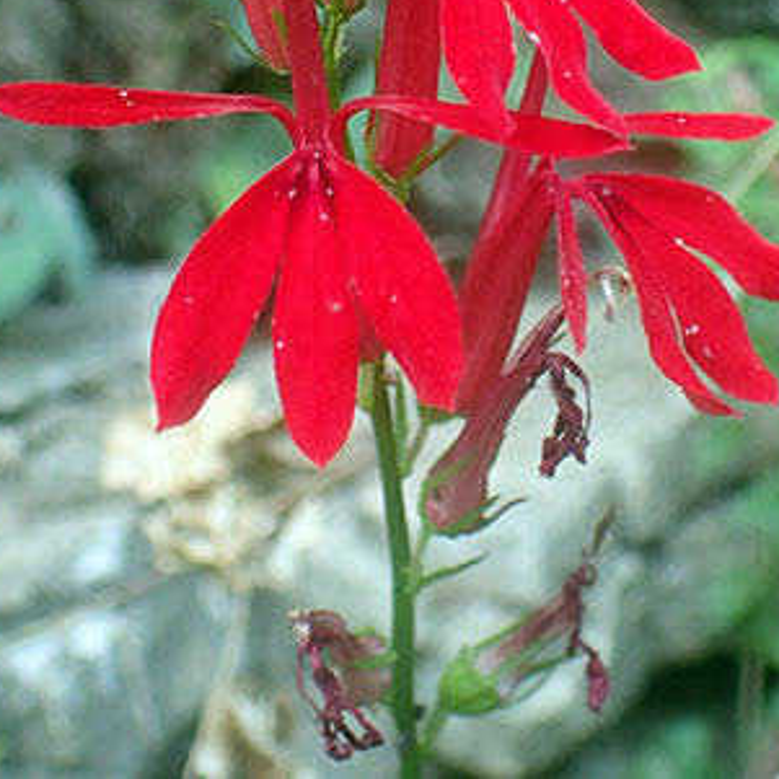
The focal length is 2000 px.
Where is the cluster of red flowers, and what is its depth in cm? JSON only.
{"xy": [428, 19], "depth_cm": 19.4}
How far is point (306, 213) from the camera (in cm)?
18.3
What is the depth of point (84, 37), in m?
0.445
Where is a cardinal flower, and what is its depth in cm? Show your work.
Position in the image: (285, 244)
Edges: (192, 94), (430, 405)
Size in pixels = sqrt((430 - 192)^2 + (405 - 94)^2) = 392 px
Physical size: about 3.5 cm
Depth = focal length * physical size / size in pixels = 2000 * 3.5 / 392 = 17.9 cm
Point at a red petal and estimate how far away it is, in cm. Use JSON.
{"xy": [117, 104], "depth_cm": 18.1}
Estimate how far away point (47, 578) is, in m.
0.347
